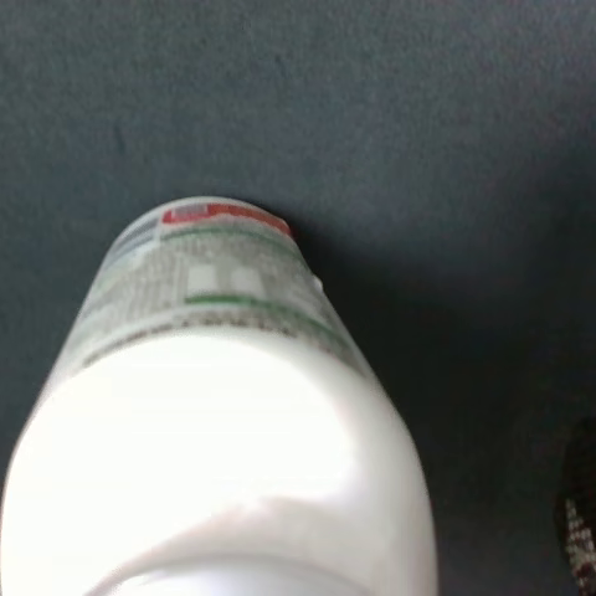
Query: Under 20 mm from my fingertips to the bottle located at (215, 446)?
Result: no
